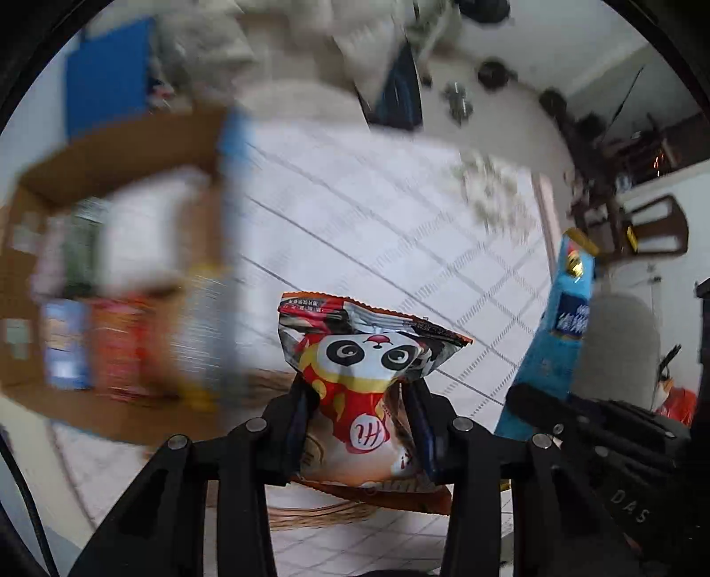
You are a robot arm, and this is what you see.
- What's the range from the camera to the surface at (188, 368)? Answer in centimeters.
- about 19.0 centimeters
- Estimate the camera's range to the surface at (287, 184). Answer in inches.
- about 10.5 inches
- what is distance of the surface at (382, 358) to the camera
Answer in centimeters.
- about 8.9 centimeters
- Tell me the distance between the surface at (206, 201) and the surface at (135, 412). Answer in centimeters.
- about 20.8 centimeters
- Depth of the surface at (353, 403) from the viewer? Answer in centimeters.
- about 7.9 centimeters
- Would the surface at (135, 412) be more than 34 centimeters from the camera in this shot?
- no
